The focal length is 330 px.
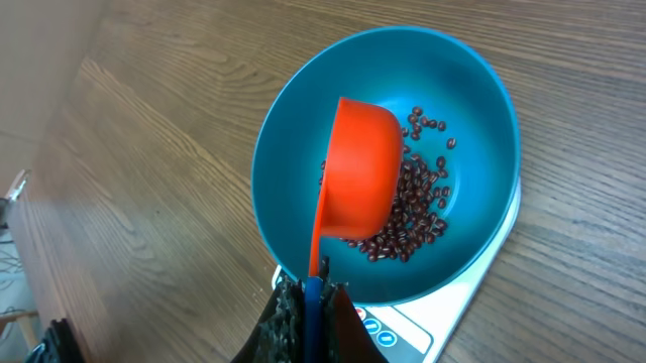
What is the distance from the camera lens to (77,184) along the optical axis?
23.99 inches

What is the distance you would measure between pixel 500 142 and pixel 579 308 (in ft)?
0.407

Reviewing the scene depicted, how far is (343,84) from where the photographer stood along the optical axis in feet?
0.803

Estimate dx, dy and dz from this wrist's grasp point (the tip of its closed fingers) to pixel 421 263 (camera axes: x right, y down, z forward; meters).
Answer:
(0.067, 0.020, 0.120)

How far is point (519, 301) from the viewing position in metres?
0.222

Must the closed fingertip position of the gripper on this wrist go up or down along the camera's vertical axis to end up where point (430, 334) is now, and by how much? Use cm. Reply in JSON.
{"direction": "down", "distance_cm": 7.3}

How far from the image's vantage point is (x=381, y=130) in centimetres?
14.0

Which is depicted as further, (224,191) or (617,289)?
(224,191)

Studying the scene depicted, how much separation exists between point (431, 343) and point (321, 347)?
0.189 metres

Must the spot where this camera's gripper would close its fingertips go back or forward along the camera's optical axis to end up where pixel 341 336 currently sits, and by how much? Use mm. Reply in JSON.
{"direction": "back", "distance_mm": 32}

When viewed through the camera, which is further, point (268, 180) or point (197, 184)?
point (197, 184)

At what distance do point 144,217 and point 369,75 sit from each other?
395 millimetres

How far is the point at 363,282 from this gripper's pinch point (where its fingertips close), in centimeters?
12.1

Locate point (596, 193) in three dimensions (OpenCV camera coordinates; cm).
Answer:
(18.1, 0.8, 21.3)

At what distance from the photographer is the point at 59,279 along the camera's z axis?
57.0cm

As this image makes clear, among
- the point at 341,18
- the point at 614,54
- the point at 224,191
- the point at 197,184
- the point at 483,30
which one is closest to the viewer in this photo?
the point at 614,54

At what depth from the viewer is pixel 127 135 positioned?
54.7cm

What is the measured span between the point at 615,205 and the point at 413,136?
0.133 metres

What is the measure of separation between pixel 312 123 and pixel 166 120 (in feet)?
1.084

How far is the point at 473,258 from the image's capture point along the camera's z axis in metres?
0.150

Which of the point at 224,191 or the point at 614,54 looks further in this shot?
the point at 224,191

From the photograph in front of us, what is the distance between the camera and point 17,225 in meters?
0.722

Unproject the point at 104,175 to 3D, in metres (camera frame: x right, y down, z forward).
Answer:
(-0.372, -0.007, 0.560)

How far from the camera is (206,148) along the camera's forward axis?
430mm

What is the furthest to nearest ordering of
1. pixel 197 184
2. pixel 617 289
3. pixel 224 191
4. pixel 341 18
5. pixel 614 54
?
pixel 197 184
pixel 224 191
pixel 341 18
pixel 614 54
pixel 617 289

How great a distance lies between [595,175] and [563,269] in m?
0.066

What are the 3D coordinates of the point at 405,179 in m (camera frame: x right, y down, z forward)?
(0.061, 0.000, 0.237)
